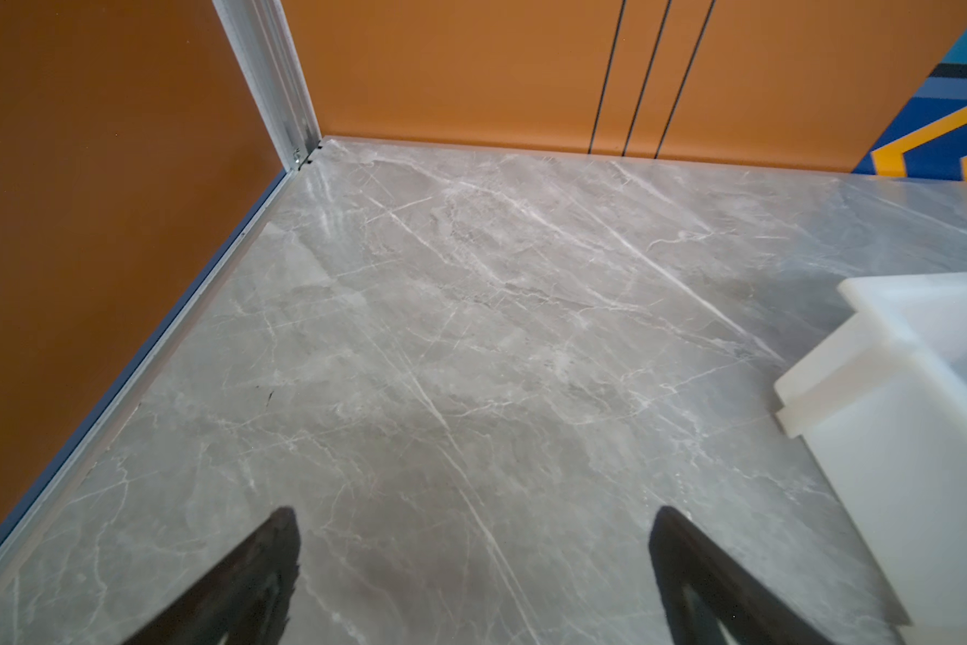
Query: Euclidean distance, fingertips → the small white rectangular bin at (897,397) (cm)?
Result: about 18.1 cm
